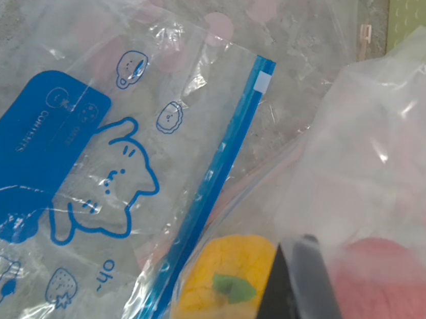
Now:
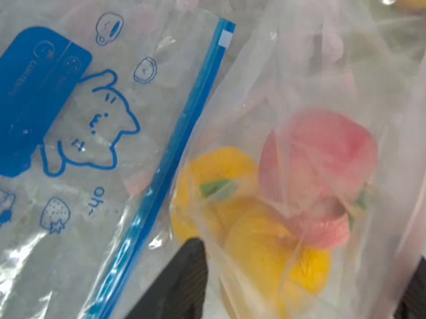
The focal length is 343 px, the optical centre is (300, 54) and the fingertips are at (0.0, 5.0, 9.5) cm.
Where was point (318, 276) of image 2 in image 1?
out of view
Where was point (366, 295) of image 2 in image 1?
out of view
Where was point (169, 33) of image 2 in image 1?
[199, 73]
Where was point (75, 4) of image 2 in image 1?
[95, 41]
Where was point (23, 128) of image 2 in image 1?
[32, 187]
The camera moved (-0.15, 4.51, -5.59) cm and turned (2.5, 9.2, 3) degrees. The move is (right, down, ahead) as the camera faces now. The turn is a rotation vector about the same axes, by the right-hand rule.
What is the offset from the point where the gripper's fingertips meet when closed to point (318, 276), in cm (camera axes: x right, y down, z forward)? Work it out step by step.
Same point in image 1: out of view, so can't triangulate
Estimated depth: about 16.1 cm
Right of the camera: about 0.9 cm
Down from the camera: about 9.8 cm
Offset = (right, down, depth) - fingertips = (0.9, 9.8, 16.1) - (0.0, 5.0, 9.5) = (0.9, 4.8, 6.6) cm
Between the fingers? no
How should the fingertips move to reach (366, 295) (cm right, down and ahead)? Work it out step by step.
Same point in image 1: out of view, so can't triangulate
Estimated depth: about 8.2 cm
Right of the camera: about 1.6 cm
Down from the camera: about 5.4 cm
Offset = (right, down, depth) - fingertips = (1.6, 5.4, 8.2) - (0.0, 5.0, 9.5) = (1.6, 0.4, -1.3) cm
Between the fingers? yes
